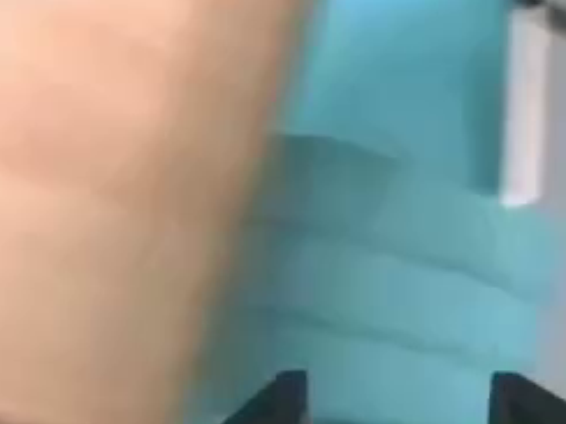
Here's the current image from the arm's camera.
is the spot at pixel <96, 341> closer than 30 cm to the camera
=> yes
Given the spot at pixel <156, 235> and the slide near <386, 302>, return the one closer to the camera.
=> the slide near <386, 302>
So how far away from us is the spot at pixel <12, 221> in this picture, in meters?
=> 0.232 m
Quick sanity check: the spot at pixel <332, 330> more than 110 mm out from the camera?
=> yes
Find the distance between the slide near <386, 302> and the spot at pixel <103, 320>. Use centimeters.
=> 8.8 cm
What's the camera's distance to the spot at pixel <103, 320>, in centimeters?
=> 23.3 cm
